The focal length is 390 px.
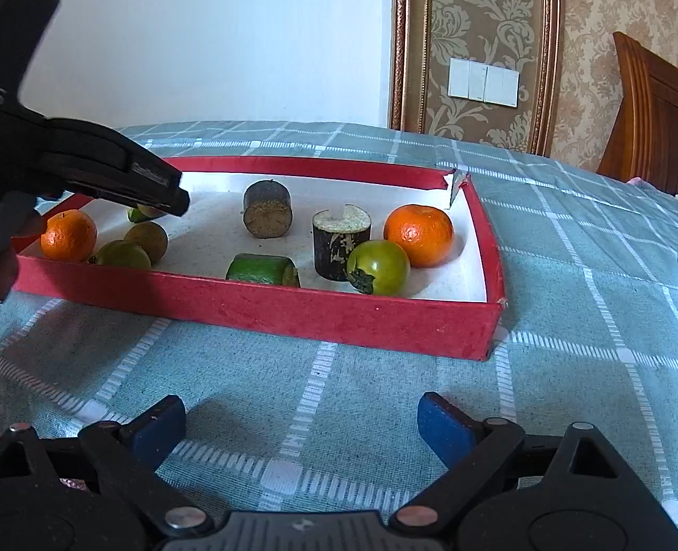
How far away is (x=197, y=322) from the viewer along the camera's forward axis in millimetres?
197

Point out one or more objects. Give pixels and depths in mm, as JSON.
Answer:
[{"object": "tabletop", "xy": [569, 283], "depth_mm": 255}, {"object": "green fruit", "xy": [122, 254], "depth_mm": 197}]

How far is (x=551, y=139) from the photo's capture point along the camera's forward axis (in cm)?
87.0

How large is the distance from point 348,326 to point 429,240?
8.8 cm

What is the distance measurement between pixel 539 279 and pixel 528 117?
2.454ft

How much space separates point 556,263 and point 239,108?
0.797m

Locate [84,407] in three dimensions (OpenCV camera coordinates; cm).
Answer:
(-11.3, 5.8, 14.3)

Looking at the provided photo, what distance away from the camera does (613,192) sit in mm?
485

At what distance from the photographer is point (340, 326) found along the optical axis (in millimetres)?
181

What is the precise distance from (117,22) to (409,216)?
922 mm

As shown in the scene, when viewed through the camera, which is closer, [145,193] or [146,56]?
[145,193]

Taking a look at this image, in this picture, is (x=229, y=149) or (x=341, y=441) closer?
(x=341, y=441)

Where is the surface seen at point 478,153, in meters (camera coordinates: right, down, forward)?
(0.205, -0.179, 0.534)

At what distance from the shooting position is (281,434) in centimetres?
14.4

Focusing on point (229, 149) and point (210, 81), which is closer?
point (229, 149)

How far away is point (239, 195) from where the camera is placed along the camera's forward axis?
0.339 meters

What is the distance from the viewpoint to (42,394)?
0.143m

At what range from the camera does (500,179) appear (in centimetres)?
44.3
